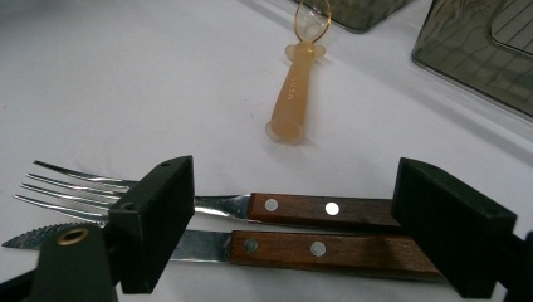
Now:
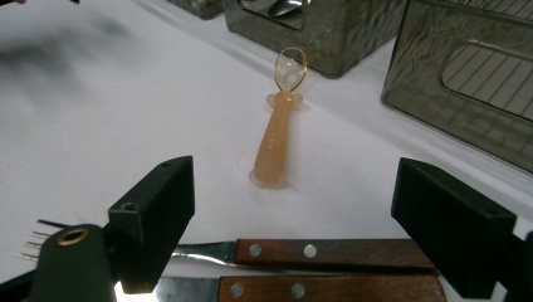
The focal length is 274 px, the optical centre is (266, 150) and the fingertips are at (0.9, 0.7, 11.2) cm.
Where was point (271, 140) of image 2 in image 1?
[291, 91]
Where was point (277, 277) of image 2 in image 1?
[295, 234]
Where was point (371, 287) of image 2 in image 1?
[398, 249]
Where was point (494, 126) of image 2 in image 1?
out of view
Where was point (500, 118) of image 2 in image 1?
out of view
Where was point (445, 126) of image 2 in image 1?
[483, 87]
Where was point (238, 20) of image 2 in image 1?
out of view
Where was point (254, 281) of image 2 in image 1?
[270, 236]
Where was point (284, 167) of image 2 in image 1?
[304, 121]
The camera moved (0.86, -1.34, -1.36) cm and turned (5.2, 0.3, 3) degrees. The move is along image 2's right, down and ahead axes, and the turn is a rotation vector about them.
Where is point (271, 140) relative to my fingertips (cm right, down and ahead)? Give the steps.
In image 1: (291, 91)
Lens distortion: small
Without the rotation = (291, 91) rotated by (-5.2, -0.3, -3) degrees = (287, 115)
Shift in y = 115 - 140 = -25 px
Pixels from centre = 115 - 150 = -35 px
Depth = (focal length · move down - pixels from centre · move ahead) / shift = (274 · (-1.34) - (-35) · (-1.36)) / (-25) = (-367.16 - 47.6) / (-25) = -414.76 / (-25) = 16.6 cm
Right of the camera = (x - centre x) · depth / focal length = (271 - 266) · 16.6 / 274 = 0.3 cm
Down from the camera = (y - centre y) · depth / focal length = (140 - 150) · 16.6 / 274 = -0.6 cm
Offset = (right, down, depth) - fingertips = (0.3, -0.6, 16.6) - (0.9, 0.7, 11.2) = (-0.6, -1.3, 5.4) cm
If I closed now, would that point be between the fingertips? no
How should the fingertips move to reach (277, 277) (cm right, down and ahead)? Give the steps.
In image 1: (295, 234)
Lens distortion: small
Without the rotation = (295, 234) rotated by (-5.2, -0.3, -3) degrees = (300, 260)
Shift in x = 300 - 277 = 23 px
Pixels from centre = 300 - 266 = 34 px
Depth = (focal length · move right - pixels from centre · move ahead) / shift = (274 · 0.86 - 34 · (-1.36)) / 23 = (235.64 - (-46.24)) / 23 = 281.88 / 23 = 12.3 cm
Right of the camera = (x - centre x) · depth / focal length = (277 - 266) · 12.3 / 274 = 0.5 cm
Down from the camera = (y - centre y) · depth / focal length = (277 - 150) · 12.3 / 274 = 5.7 cm
Offset = (right, down, depth) - fingertips = (0.5, 5.7, 12.3) - (0.9, 0.7, 11.2) = (-0.4, 5.0, 1.1) cm
If I closed now, would that point be between the fingertips? no
